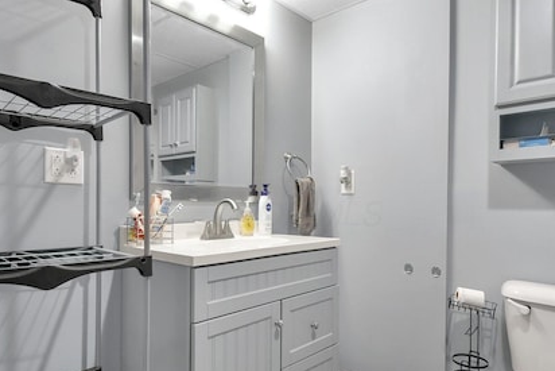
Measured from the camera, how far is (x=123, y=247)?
60.2 inches

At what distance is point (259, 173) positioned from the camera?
6.97 feet

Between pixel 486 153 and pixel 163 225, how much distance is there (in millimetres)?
1461

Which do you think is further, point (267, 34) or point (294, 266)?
point (267, 34)

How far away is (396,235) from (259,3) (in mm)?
1429

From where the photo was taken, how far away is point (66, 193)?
1.43 metres

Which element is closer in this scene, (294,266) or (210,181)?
(294,266)

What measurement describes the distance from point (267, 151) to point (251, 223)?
1.46 feet

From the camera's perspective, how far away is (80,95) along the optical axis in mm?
1015

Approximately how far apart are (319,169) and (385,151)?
45 cm

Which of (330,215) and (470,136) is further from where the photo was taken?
(330,215)

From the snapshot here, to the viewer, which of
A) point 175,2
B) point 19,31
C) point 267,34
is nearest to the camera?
point 19,31

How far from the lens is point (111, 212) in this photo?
153 centimetres

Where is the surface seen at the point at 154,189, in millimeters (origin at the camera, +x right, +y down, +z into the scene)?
(-511, 22, 1685)

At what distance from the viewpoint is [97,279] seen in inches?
58.4

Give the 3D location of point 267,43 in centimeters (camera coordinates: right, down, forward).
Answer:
(-5, -76, 222)

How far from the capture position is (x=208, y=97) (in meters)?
1.94

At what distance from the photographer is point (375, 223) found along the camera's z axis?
2145mm

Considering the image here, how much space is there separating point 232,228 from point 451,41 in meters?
1.41

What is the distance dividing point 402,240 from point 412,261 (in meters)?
0.12

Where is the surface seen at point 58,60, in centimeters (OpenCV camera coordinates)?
(-75, -43, 144)

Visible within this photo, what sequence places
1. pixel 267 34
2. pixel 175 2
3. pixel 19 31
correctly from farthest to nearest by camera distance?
pixel 267 34 → pixel 175 2 → pixel 19 31

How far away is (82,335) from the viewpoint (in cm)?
144
